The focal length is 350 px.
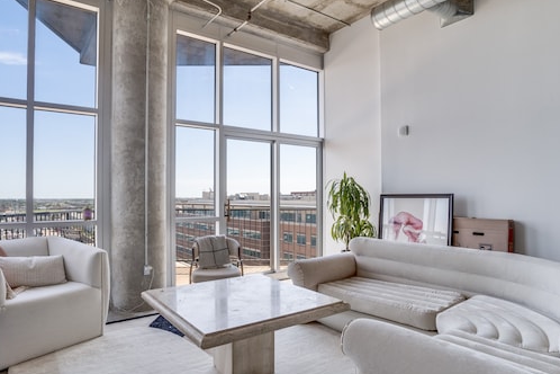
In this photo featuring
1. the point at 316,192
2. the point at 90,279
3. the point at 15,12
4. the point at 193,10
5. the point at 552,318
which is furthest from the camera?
the point at 316,192

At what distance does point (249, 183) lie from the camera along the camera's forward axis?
5130mm

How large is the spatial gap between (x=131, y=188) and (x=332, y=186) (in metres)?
3.00

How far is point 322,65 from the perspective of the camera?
6.00 meters

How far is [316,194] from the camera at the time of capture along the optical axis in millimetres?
5938

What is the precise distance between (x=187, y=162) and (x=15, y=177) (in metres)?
1.88

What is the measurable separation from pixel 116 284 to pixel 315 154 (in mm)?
3674

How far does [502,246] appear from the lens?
12.2 ft

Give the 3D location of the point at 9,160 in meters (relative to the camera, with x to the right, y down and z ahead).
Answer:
(-2.77, -0.27, 3.43)

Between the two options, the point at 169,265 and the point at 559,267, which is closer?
the point at 559,267

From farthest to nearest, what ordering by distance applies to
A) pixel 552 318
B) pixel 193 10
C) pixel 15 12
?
pixel 193 10, pixel 15 12, pixel 552 318

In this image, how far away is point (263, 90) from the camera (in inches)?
213

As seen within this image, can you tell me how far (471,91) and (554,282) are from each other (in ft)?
8.04

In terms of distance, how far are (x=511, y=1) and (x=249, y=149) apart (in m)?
3.46

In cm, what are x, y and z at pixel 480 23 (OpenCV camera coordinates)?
(223, -182, 408)

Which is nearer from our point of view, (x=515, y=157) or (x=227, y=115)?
(x=515, y=157)

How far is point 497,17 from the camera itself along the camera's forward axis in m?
3.95

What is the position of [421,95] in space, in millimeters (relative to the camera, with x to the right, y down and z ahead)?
(1785, -1163, 4590)

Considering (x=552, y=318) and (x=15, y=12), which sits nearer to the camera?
(x=552, y=318)

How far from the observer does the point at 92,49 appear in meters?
3.93

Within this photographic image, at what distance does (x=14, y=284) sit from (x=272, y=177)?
352 centimetres

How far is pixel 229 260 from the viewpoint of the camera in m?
4.19

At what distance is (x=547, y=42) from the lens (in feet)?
11.8
